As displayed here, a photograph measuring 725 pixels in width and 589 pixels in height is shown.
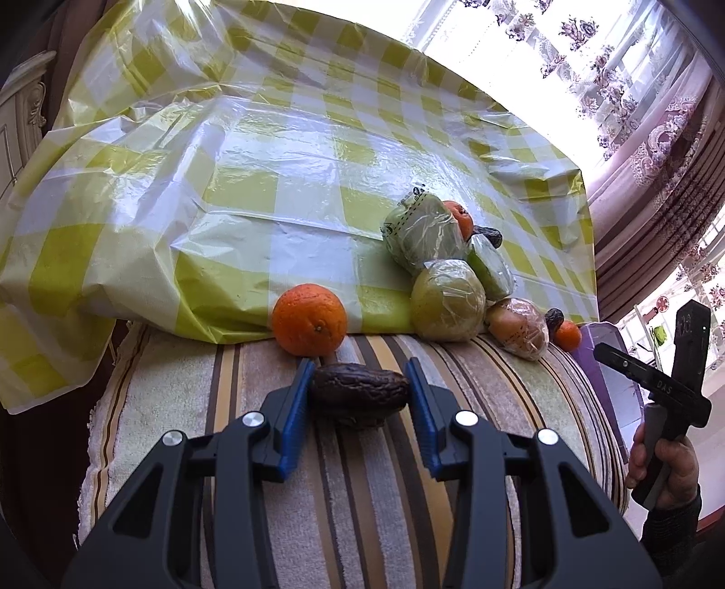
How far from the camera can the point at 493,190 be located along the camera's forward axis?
18.28 inches

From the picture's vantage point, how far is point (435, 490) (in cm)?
9.7

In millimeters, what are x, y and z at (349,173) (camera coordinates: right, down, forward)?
(-12, -127, 266)

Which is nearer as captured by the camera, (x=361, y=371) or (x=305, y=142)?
(x=361, y=371)

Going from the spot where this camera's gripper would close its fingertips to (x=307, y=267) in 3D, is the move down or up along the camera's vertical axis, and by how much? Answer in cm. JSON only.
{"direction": "up", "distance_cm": 5.4}

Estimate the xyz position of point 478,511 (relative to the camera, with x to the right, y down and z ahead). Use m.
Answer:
(0.025, 0.045, 0.043)

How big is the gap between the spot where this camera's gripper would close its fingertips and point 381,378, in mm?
32

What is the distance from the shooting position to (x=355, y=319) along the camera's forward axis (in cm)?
17.1

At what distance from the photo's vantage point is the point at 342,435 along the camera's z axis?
0.365 feet

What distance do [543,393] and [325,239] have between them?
19.6 cm

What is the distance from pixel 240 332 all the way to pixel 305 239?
0.082 m

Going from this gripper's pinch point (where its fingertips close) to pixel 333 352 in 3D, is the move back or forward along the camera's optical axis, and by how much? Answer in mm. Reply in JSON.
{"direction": "forward", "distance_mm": 21}

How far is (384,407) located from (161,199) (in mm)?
171

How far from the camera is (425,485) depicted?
9.8 cm

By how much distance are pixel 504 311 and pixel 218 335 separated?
0.203 metres

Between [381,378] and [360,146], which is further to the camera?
[360,146]

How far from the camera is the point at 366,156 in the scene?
1.002 ft

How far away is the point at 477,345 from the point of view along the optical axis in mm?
194

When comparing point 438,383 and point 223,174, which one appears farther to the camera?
point 223,174

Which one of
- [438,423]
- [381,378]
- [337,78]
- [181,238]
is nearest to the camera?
[438,423]

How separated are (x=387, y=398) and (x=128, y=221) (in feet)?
0.510

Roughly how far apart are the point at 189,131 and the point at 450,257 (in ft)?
0.872

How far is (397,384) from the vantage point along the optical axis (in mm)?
100

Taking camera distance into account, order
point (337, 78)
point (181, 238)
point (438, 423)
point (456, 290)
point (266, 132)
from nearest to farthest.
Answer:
point (438, 423), point (181, 238), point (456, 290), point (266, 132), point (337, 78)

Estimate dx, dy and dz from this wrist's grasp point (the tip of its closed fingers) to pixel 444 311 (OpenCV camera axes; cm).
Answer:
(5.3, -2.6, 4.2)

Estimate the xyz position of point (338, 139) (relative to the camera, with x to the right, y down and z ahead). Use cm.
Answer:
(-2.8, -19.6, 30.6)

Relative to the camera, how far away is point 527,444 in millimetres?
67
